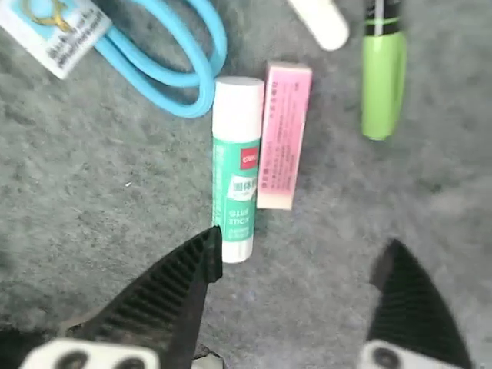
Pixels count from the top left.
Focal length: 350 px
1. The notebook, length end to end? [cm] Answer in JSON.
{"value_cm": null}
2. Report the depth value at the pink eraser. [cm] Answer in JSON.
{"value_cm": 13.9}
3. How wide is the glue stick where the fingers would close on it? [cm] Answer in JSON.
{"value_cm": 1.9}
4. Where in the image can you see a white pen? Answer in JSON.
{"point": [322, 18]}
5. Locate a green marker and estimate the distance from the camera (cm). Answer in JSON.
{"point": [383, 85], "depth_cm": 13.4}
